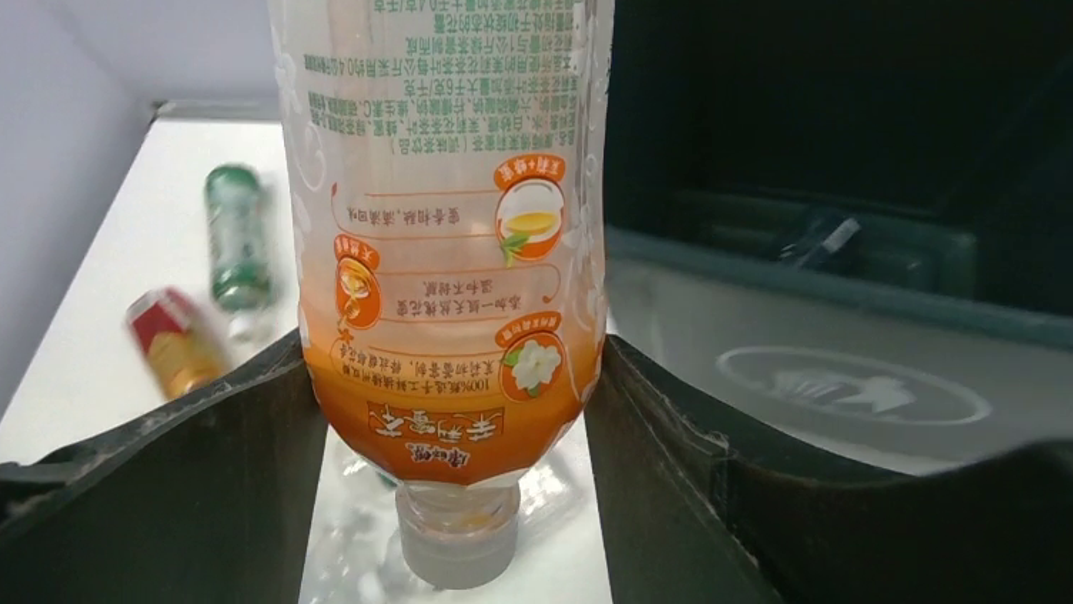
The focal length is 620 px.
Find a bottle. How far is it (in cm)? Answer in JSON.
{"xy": [440, 17], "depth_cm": 8.0}
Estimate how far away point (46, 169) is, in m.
0.807
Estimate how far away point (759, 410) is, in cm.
46.7
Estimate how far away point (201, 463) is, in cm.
7.4
